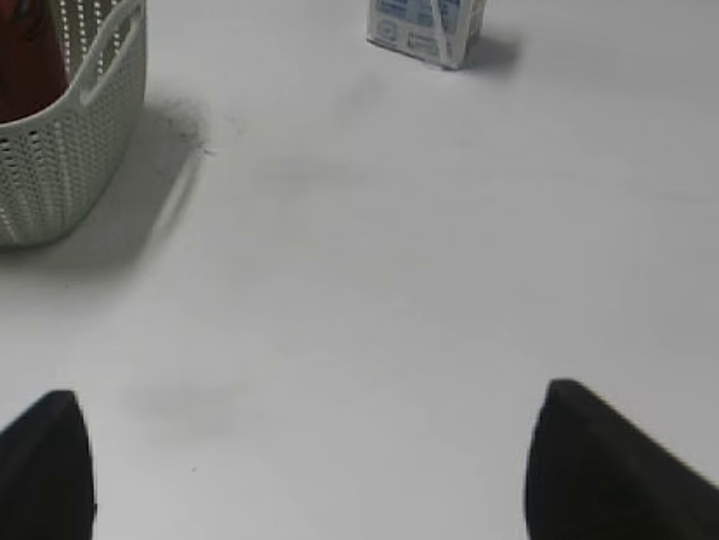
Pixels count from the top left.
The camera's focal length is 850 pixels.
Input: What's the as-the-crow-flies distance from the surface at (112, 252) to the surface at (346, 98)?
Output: 0.160 metres
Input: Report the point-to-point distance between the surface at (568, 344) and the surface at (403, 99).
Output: 0.179 metres
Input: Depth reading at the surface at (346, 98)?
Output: 0.475 metres
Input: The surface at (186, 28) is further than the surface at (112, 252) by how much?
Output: 0.122 metres
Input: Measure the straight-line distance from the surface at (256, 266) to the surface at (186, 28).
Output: 0.202 metres
